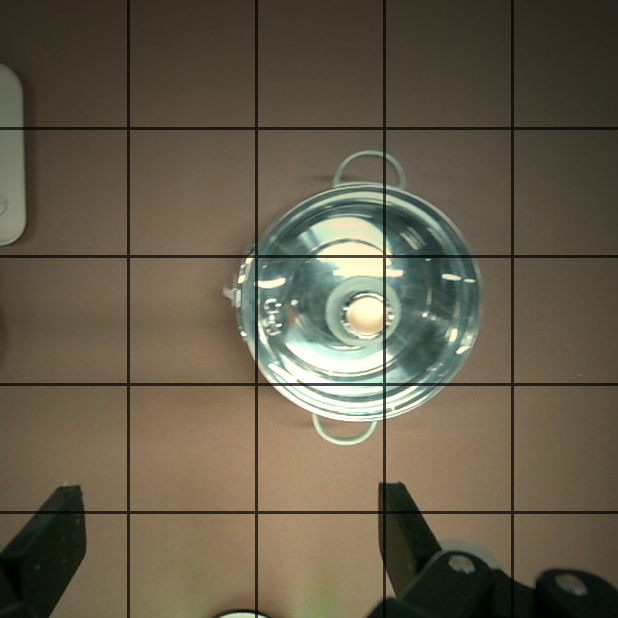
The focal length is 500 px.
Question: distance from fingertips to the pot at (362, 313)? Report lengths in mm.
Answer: 313 mm

